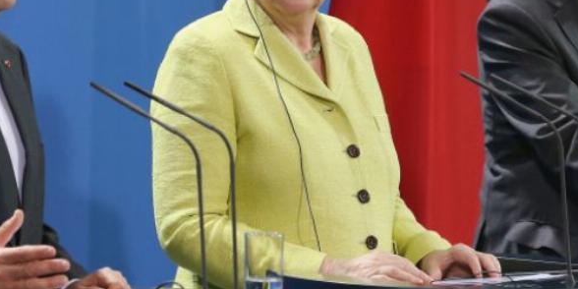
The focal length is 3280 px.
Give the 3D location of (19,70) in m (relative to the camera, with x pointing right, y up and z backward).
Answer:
(-0.46, 0.13, -5.63)

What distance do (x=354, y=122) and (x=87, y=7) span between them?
1635 mm

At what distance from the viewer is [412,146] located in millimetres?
8841

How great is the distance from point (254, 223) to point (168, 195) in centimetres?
25

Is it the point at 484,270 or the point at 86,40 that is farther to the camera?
the point at 86,40

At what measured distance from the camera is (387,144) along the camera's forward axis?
21.9 ft

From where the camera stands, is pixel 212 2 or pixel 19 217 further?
pixel 212 2

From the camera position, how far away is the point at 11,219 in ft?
15.4

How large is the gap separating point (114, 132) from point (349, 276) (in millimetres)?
2470

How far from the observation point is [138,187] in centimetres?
822

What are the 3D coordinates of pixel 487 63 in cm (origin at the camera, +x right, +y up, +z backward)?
(43, 18, -715)

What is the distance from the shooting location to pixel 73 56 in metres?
7.87

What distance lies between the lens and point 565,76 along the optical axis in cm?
693

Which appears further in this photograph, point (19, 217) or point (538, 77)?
point (538, 77)

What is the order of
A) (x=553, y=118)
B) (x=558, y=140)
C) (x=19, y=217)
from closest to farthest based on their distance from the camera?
1. (x=19, y=217)
2. (x=558, y=140)
3. (x=553, y=118)

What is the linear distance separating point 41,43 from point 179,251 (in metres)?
1.85

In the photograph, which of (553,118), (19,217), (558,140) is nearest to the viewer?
(19,217)

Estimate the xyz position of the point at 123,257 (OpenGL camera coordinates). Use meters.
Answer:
(-0.41, -0.28, -8.17)

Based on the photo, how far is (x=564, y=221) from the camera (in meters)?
5.62

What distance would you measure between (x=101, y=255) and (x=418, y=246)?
1.69 m

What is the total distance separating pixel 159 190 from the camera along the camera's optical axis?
19.6 ft

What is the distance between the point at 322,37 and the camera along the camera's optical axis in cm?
658

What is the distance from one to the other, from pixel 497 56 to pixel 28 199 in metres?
1.98
